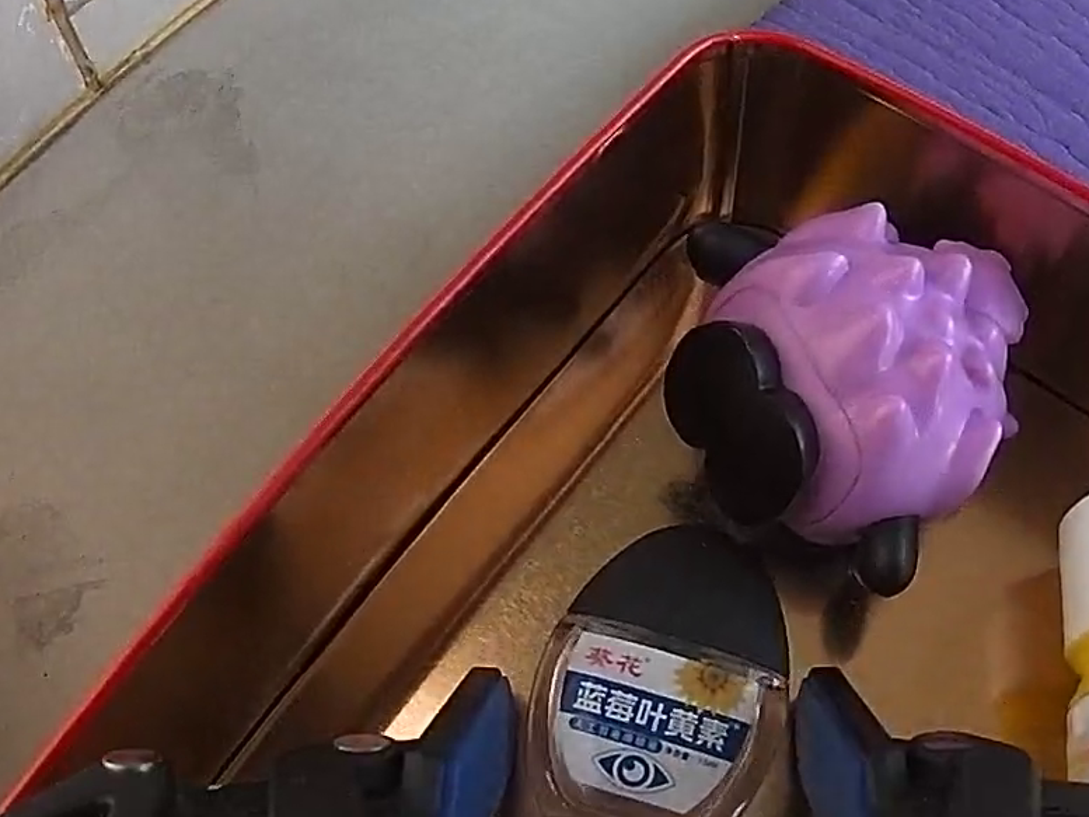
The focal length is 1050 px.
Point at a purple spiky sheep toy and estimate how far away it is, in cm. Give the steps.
Pixel: (843, 402)
Edges: (708, 309), (994, 452)
Apparent span = sqrt((994 - 708)**2 + (452 - 309)**2) = 320 px
Physical span ~ 5.0 cm
Distance from the camera = focal length * physical span / apparent span = 1050 * 5.0 / 320 = 16.4 cm
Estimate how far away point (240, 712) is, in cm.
15.8
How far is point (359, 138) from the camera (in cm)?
26.3
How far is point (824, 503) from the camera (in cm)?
15.6
